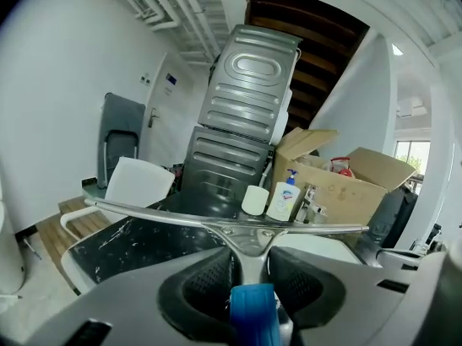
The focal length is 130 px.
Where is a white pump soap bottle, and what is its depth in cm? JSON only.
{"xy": [285, 194], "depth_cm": 46.8}
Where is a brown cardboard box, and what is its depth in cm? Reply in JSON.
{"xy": [349, 200], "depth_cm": 52.2}
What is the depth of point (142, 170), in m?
0.592
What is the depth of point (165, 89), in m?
1.744
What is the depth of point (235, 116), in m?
0.725
